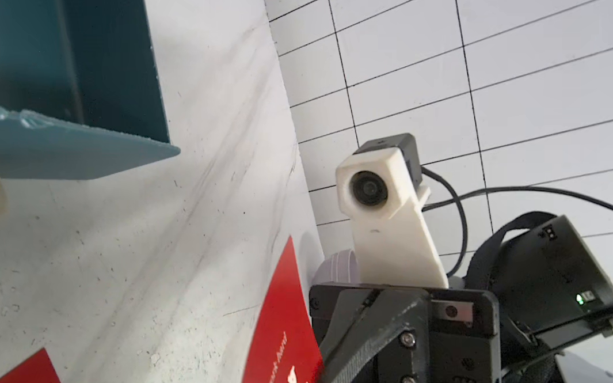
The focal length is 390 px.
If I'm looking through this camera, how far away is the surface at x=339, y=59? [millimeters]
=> Somewhere near 651 millimeters.
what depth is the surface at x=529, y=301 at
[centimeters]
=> Estimated at 26.7 centimeters.
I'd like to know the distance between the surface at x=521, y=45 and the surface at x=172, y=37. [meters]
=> ~0.470 meters
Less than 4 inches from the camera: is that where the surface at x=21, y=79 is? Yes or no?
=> No.
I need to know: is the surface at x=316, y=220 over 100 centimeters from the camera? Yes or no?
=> No.
